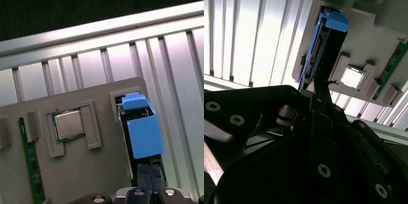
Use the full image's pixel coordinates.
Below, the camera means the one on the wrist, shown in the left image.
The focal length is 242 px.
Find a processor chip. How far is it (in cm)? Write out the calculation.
Location: (68, 125)
Edges: (66, 112), (72, 138)
Size in the image = sqrt((72 - 66)^2 + (138 - 112)^2) = 27 px
Physical size ≈ 3.4 cm
Distance = focal length * physical size / size in the image = 242 * 3.4 / 27 = 30.5 cm
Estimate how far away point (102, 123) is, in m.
0.305
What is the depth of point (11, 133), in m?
0.297
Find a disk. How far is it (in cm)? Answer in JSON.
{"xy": [143, 134], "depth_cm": 16.1}
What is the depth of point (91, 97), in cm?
30.7
